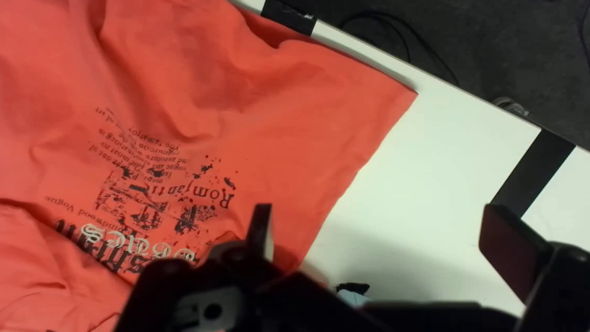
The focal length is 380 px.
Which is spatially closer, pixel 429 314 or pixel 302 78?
pixel 429 314

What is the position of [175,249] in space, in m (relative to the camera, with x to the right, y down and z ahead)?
(-0.143, 0.101, 0.465)

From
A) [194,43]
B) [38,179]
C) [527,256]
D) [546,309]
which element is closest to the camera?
[546,309]

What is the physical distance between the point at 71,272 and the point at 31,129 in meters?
0.18

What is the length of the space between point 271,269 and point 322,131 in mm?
304

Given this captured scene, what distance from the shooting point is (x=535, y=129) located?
1.353ft

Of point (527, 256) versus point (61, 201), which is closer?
point (527, 256)

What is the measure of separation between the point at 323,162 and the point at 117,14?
239mm

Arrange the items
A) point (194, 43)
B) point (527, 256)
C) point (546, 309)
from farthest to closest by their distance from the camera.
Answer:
1. point (194, 43)
2. point (527, 256)
3. point (546, 309)

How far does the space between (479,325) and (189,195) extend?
0.36 metres

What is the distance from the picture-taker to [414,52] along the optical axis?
3.857ft

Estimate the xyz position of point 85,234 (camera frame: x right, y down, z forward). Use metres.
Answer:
(-0.244, 0.079, 0.450)

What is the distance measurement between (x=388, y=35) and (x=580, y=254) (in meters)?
1.14

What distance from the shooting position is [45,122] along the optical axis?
14.79 inches

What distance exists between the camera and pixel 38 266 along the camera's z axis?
458mm

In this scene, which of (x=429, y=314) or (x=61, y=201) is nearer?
(x=429, y=314)

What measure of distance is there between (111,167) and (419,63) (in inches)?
40.56

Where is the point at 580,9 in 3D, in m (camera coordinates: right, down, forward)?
(0.839, -0.460, 1.128)

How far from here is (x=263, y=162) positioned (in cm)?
41.8

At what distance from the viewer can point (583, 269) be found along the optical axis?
0.11m

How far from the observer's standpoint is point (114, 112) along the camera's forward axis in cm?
35.2

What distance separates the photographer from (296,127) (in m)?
0.40

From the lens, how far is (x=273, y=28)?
0.35 meters
